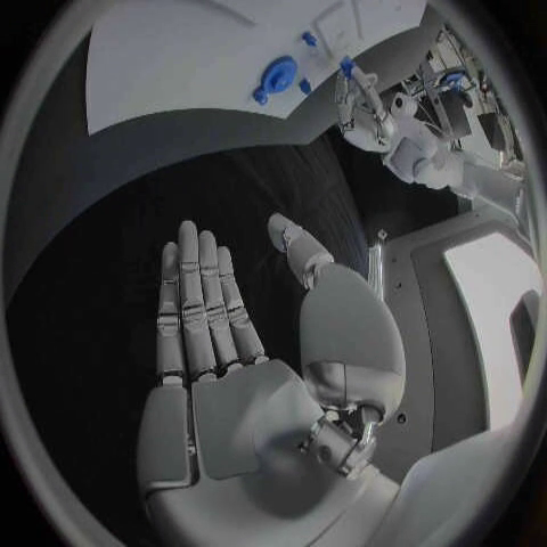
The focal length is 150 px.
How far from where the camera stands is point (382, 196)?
2.043 metres

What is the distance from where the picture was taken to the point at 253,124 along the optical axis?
0.898 feet

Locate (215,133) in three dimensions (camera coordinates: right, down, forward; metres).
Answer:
(-0.094, -0.198, 0.226)

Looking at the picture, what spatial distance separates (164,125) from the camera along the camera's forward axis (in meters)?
0.137

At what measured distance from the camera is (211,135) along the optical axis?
220mm

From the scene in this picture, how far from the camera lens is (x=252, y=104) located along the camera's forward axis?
0.204m

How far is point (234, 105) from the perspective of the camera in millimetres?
181

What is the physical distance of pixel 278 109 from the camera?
0.868 ft

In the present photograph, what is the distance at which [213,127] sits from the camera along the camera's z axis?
20.5 centimetres

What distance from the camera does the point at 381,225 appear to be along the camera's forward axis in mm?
2335
